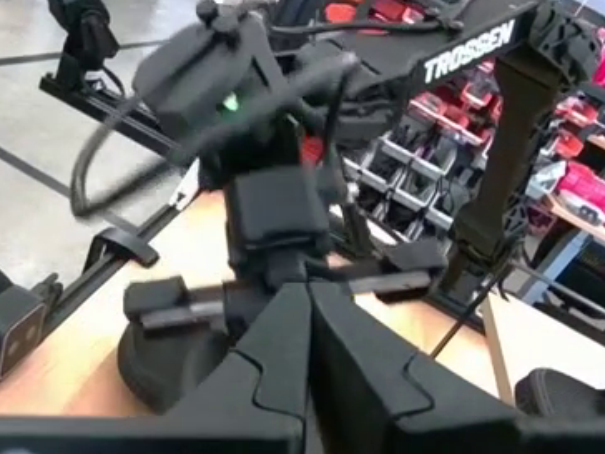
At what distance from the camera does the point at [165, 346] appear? 384mm
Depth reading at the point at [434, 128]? 2167mm
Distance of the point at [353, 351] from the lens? 74mm
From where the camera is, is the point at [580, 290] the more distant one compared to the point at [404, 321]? yes
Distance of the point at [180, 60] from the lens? 290mm
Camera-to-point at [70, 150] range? 2007mm
